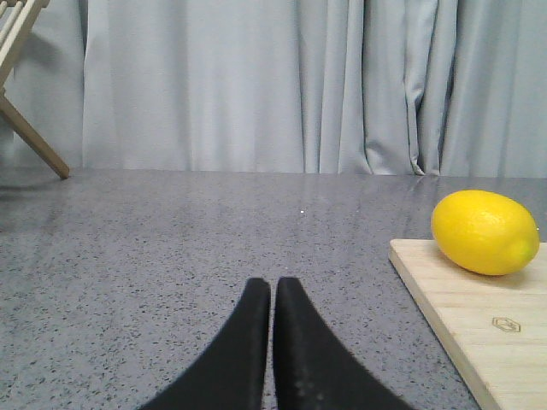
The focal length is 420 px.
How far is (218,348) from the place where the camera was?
0.075 metres

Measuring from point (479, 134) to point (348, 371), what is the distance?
2.456ft

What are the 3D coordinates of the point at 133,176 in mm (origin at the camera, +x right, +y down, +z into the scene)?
(-223, -18, 672)

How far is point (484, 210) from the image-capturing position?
322mm

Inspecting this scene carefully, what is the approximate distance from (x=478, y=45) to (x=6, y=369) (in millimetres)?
704

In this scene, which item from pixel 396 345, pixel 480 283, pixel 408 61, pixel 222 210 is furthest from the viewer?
pixel 408 61

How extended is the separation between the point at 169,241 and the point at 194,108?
32.7 cm

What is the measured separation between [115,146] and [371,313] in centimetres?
53.9

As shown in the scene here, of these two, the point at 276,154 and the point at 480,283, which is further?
the point at 276,154

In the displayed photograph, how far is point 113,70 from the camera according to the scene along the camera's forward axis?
0.666 m

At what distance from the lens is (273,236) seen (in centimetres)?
45.1

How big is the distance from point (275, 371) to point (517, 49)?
2.549 ft

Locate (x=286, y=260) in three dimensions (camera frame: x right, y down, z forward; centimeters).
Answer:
(1.2, 6.9, 39.6)

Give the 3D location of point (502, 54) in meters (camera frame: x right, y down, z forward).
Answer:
(0.372, -0.218, 0.694)

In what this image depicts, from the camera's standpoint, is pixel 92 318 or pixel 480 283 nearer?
pixel 92 318

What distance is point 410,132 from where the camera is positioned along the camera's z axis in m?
0.691

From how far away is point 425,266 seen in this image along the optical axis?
349mm

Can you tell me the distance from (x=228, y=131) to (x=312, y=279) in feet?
1.325

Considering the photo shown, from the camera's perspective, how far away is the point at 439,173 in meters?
0.727

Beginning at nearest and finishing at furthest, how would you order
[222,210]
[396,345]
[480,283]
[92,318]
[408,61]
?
[396,345] → [92,318] → [480,283] → [222,210] → [408,61]

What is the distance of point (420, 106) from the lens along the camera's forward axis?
2.246 ft

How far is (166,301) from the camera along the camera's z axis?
1.062 ft

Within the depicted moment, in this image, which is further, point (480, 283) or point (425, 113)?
point (425, 113)
